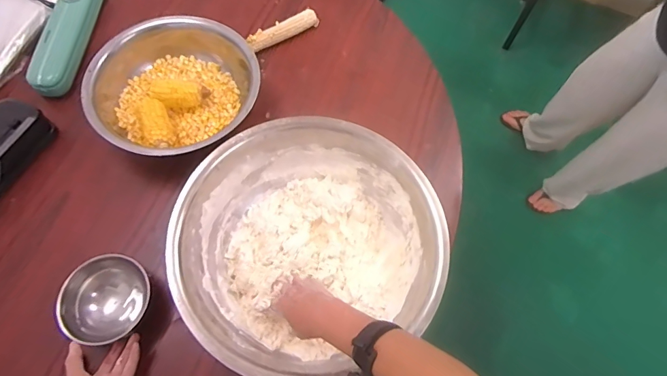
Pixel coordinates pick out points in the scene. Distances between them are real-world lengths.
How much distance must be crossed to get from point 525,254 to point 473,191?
32.3cm

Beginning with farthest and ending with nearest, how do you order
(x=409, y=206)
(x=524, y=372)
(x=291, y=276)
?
(x=524, y=372)
(x=409, y=206)
(x=291, y=276)

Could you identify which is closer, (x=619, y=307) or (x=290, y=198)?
(x=290, y=198)

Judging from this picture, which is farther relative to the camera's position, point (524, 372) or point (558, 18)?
point (558, 18)

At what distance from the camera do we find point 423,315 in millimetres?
598

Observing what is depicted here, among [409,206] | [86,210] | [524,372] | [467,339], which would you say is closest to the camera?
[409,206]

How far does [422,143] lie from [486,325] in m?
1.046

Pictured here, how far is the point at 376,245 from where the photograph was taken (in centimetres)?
74.4

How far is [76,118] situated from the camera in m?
0.889

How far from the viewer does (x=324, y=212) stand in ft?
2.466

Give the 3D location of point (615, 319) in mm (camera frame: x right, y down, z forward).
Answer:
(993, 461, 1437)

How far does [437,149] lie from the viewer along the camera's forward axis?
853 millimetres

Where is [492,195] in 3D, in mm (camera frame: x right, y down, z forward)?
(667, 33, 1715)

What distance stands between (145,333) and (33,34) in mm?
737

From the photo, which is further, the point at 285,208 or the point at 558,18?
the point at 558,18

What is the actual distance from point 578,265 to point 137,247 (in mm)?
1484

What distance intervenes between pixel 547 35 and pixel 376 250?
153.2cm

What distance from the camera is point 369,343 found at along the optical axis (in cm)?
44.7

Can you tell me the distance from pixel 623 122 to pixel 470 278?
804mm

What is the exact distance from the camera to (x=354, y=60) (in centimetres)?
93.6

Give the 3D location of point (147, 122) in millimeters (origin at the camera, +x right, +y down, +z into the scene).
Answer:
(-348, -123, 763)

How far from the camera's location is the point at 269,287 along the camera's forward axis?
2.159ft

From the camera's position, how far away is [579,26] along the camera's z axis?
1649 mm
